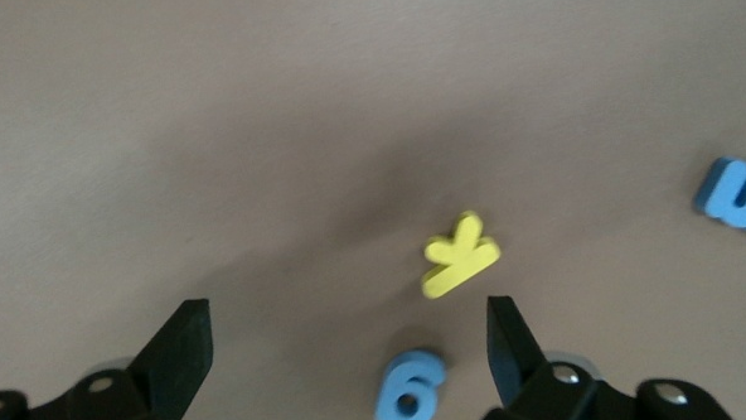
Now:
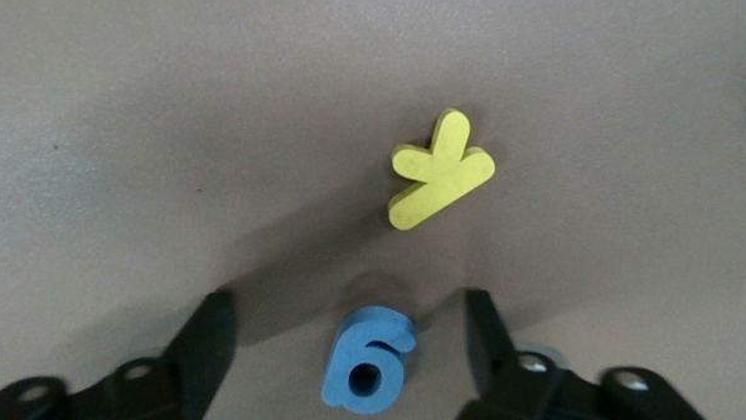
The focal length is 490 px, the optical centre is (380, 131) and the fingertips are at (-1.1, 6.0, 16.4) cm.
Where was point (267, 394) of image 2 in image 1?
[334, 417]
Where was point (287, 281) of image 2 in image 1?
[349, 334]
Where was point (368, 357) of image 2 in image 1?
[410, 388]
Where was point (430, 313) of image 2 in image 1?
[456, 355]
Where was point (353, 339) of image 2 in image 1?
[399, 376]
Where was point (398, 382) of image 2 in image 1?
[432, 407]
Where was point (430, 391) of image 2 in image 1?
[456, 413]
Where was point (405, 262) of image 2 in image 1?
[436, 319]
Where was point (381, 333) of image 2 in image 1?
[419, 371]
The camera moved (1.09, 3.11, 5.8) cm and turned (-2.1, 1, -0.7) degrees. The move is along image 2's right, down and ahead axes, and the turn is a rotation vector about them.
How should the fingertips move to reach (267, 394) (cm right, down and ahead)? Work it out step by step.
Match in image 1: (334, 417)
Lens distortion: small
Without the rotation = (334, 417) rotated by (2.1, -1, 0.7) degrees = (323, 393)
Disparity in x = 323 - 267 = 56 px
Pixels from centre = 323 - 380 = -57 px
Depth = (focal length × move right - pixels from centre × move ahead) / disparity = (490 × 1.09 - (-57) × 5.8) / 56 = (534.1 - (-330.6)) / 56 = 864.7 / 56 = 15.4 cm
Right of the camera = (x - centre x) × depth / focal length = (267 - 380) × 15.4 / 490 = -3.6 cm
Down from the camera = (y - centre y) × depth / focal length = (394 - 131) × 15.4 / 490 = 8.3 cm
From the fingertips = (right, down, depth) - fingertips = (-3.6, 8.3, 15.4) - (-1.1, 6.0, 16.4) = (-2.5, 2.3, -1.0) cm
Between the fingers? no
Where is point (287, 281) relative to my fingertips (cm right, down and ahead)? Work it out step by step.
Match in image 1: (349, 334)
Lens distortion: small
Without the rotation = (349, 334) rotated by (2.1, -1, 0.7) degrees = (339, 313)
Disparity in x = 339 - 287 = 52 px
Pixels from centre = 339 - 380 = -41 px
Depth = (focal length × move right - pixels from centre × move ahead) / disparity = (490 × 1.09 - (-41) × 5.8) / 52 = (534.1 - (-237.8)) / 52 = 771.9 / 52 = 14.8 cm
Right of the camera = (x - centre x) × depth / focal length = (287 - 380) × 14.8 / 490 = -2.8 cm
Down from the camera = (y - centre y) × depth / focal length = (281 - 131) × 14.8 / 490 = 4.5 cm
From the fingertips = (right, down, depth) - fingertips = (-2.8, 4.5, 14.8) - (-1.1, 6.0, 16.4) = (-1.7, -1.5, -1.6) cm
Between the fingers? maybe
